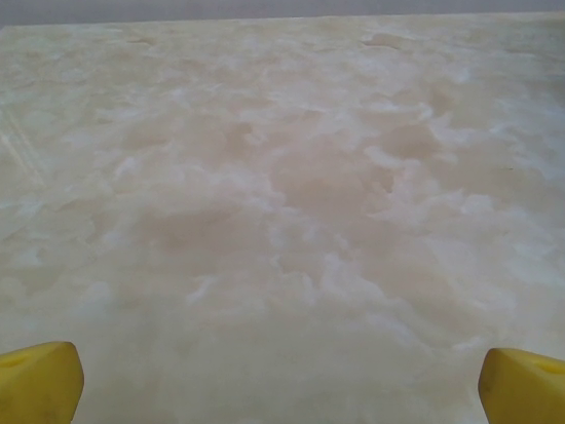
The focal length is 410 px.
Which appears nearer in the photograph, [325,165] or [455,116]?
[325,165]

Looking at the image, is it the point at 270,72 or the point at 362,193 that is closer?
the point at 362,193

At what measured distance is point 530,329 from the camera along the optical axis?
172mm

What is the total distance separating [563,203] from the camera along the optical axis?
0.22m

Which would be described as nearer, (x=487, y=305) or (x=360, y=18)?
(x=487, y=305)

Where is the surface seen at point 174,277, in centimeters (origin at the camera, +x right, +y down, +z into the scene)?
(-5.2, 3.1, 19.2)

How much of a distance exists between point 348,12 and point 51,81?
0.937ft

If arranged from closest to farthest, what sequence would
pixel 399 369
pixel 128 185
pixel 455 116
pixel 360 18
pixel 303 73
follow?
pixel 399 369 → pixel 128 185 → pixel 455 116 → pixel 303 73 → pixel 360 18

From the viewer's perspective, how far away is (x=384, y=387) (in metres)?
0.16

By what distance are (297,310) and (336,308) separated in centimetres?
1.7

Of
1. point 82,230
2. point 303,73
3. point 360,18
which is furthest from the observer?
point 360,18

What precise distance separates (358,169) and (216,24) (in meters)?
0.24

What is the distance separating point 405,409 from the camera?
0.15 metres

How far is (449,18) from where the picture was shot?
388 mm

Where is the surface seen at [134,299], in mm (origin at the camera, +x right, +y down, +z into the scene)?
(-68, 40, 184)

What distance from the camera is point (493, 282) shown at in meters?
0.19

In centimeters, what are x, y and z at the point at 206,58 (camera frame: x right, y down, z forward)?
(-6.4, -13.0, 34.2)

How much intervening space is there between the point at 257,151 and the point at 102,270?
0.12 metres

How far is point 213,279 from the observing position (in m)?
0.19

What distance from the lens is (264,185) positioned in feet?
0.77

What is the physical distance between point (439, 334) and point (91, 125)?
252 mm

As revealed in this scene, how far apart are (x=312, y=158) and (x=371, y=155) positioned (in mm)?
36

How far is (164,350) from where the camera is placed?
0.17 metres
